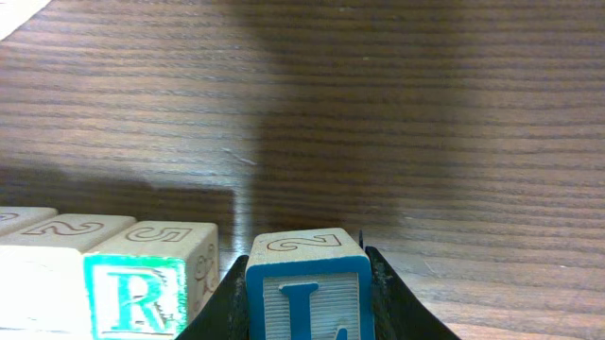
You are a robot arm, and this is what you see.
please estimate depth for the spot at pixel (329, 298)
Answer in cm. 7.5 cm.
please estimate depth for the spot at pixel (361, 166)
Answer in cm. 10.9 cm.
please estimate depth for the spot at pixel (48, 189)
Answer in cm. 11.3 cm.
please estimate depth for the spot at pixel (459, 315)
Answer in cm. 11.5 cm.
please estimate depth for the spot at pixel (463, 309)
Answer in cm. 11.5 cm.
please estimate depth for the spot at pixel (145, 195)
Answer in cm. 11.2 cm.
